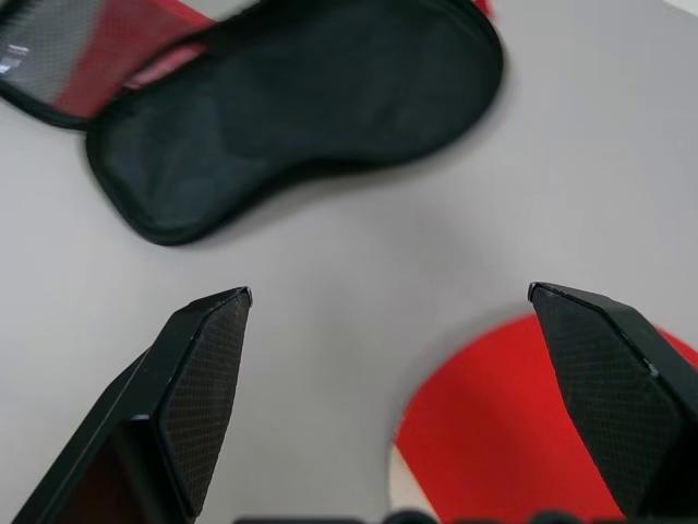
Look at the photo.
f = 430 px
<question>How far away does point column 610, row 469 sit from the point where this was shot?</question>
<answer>7 cm.</answer>
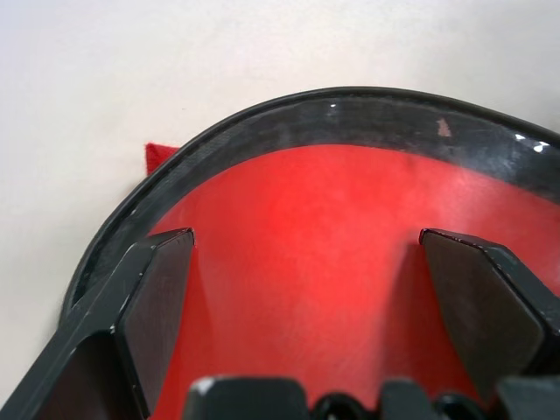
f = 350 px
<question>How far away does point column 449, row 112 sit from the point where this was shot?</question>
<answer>12 cm.</answer>
